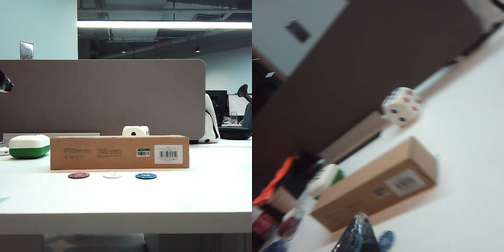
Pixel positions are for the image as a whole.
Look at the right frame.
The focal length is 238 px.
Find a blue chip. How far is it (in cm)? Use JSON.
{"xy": [386, 240], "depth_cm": 37.7}
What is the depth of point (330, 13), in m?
2.056
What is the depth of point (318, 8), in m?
2.041
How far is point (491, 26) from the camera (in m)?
0.686
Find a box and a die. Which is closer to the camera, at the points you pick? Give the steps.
Box: pixel (374, 189), depth ≈ 42.8 cm
Die: pixel (401, 106), depth ≈ 63.3 cm
Depths: 42.8 < 63.3
Closer to the camera: box
